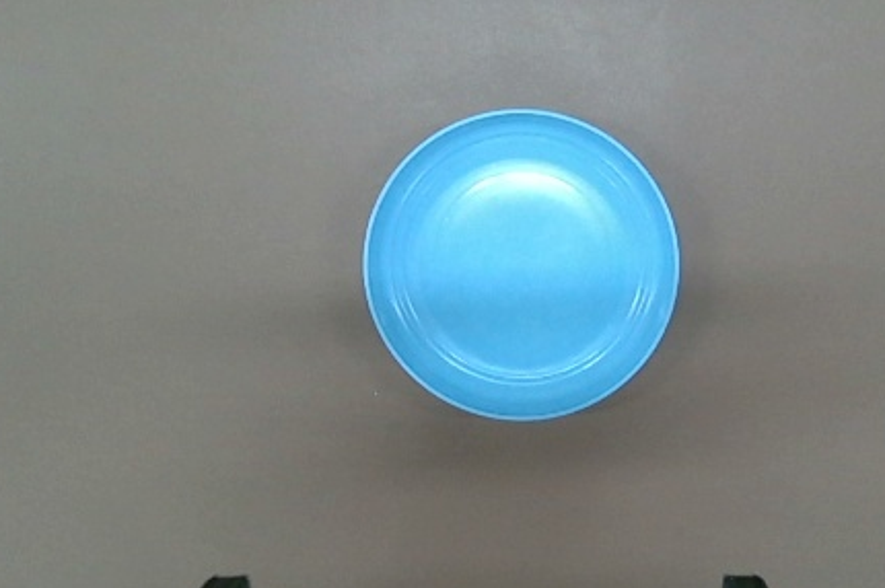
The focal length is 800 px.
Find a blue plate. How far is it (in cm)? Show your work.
Pixel: (521, 247)
Edge pixels: (411, 154), (632, 375)
Apparent size = sqrt((632 - 411)**2 + (375 - 154)**2) = 313 px
Real size ~ 19.7 cm
Distance from the camera = focal length * real size / apparent size = 800 * 19.7 / 313 = 50.4 cm
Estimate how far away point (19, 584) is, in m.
0.559
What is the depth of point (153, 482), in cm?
54.7
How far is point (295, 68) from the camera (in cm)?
50.0
